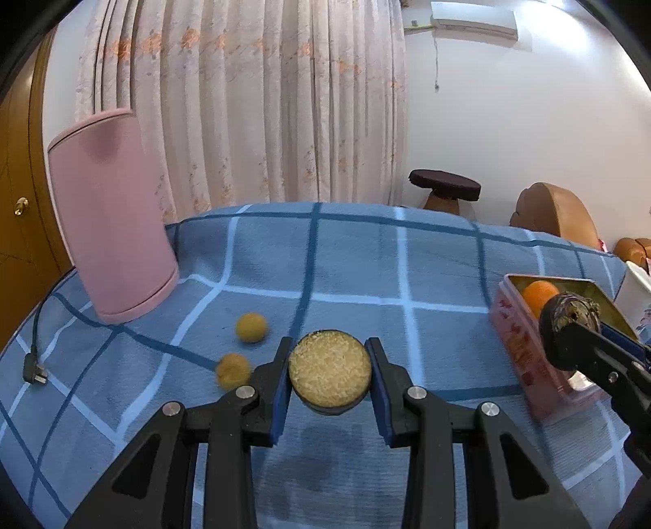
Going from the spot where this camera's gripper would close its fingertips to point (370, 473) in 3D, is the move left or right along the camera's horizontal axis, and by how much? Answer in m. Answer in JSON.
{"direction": "right", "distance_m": 0.025}

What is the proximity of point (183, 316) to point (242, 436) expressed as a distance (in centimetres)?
20.3

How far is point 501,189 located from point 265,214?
2.44 meters

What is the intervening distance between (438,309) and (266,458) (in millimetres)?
206

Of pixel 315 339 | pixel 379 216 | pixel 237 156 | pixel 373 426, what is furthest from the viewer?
pixel 237 156

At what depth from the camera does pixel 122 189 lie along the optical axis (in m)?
0.17

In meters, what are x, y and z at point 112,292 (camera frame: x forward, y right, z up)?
(0.197, -0.234, -0.013)

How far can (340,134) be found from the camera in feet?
4.58

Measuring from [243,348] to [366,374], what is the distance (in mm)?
140

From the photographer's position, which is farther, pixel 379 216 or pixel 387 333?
pixel 379 216

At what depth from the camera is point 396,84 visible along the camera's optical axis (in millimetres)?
1633

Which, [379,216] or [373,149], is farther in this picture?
[373,149]

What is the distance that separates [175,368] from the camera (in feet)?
0.56

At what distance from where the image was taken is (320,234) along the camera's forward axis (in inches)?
11.36

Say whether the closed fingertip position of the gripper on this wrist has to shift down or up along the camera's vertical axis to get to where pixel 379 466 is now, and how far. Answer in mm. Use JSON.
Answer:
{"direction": "down", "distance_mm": 78}

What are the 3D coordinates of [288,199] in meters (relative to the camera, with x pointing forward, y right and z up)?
(1.320, -0.218, 0.448)

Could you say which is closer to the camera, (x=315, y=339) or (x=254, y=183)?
(x=315, y=339)

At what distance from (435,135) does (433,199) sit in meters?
0.77

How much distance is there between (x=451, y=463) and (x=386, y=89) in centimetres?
226.4

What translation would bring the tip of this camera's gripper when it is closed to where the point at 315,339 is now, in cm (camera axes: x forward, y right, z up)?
(-3.1, -0.5, 1.1)

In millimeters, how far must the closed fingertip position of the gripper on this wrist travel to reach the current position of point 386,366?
45

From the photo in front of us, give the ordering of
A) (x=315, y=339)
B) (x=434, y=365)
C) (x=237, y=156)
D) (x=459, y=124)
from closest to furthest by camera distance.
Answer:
(x=315, y=339) → (x=434, y=365) → (x=237, y=156) → (x=459, y=124)

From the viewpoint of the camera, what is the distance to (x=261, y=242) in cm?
28.9

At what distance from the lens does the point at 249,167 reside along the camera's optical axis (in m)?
1.01

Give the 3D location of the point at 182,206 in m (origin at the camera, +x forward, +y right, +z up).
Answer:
(0.821, -0.562, 0.288)

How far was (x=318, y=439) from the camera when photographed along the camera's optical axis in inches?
5.38

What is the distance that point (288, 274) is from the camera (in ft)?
0.90
